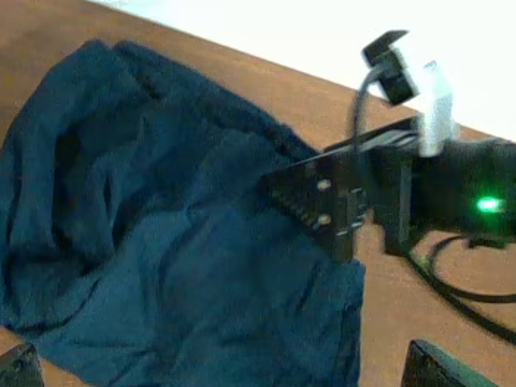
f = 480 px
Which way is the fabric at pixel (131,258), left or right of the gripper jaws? Left
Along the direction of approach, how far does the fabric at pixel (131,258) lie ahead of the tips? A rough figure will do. 19 cm
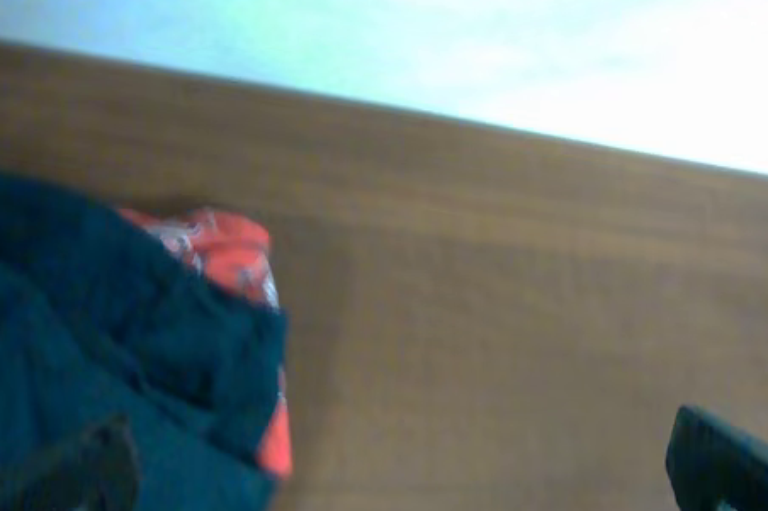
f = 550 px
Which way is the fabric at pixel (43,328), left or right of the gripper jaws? Left
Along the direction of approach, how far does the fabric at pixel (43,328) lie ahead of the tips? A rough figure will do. 18 cm
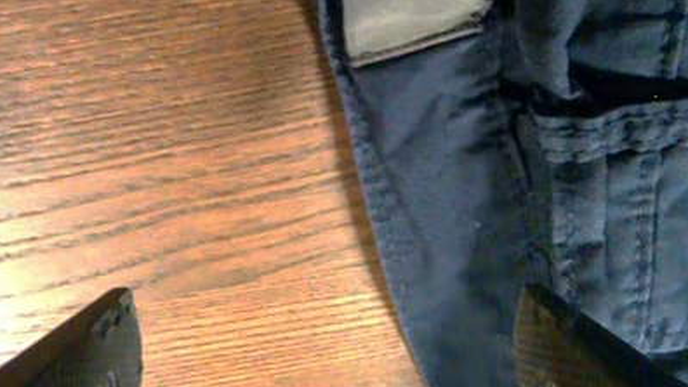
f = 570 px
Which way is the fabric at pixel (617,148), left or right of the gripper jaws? Right
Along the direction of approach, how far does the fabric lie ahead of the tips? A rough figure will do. 5 cm
